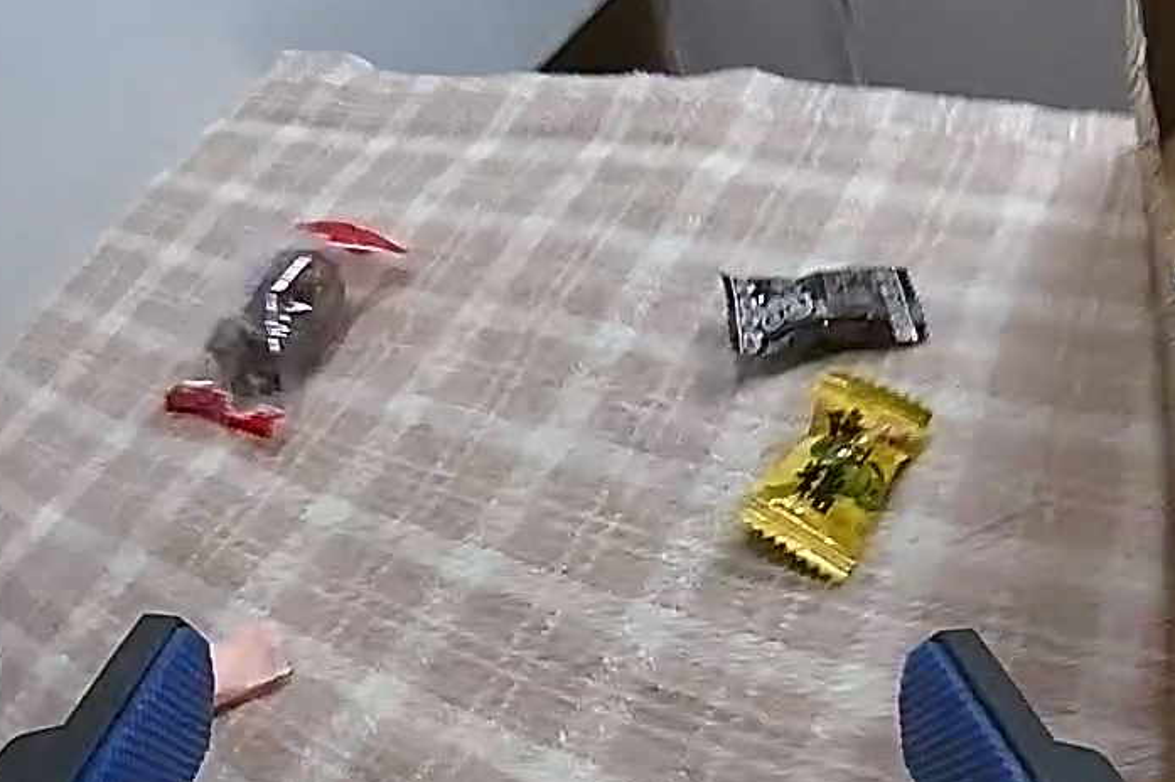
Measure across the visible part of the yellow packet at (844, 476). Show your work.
Real size ≈ 2.4 cm
Opposite edges: (793, 448), (887, 499)
Size in the image = √((887 − 793)² + (499 − 448)²) = 107 px
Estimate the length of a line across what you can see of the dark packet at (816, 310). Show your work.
Real size ≈ 5.0 cm
Opposite edges: (729, 322), (918, 297)
Size in the image = √((918 − 729)² + (322 − 297)²) = 191 px
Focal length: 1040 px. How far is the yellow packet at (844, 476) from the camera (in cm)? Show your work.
Distance = focal length × real size / size in the image = 1040 × 2.4 / 107 = 23.3 cm
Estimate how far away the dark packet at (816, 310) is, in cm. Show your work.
Distance = focal length × real size / size in the image = 1040 × 5.0 / 191 = 27.2 cm
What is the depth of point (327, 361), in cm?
31.1
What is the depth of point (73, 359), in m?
0.352
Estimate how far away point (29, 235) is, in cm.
40.2
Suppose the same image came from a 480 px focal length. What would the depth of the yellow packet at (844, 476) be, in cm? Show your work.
Distance = focal length × real size / size in the image = 480 × 2.4 / 107 = 10.8 cm
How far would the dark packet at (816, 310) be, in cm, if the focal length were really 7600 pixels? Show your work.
Distance = focal length × real size / size in the image = 7600 × 5.0 / 191 = 199.0 cm
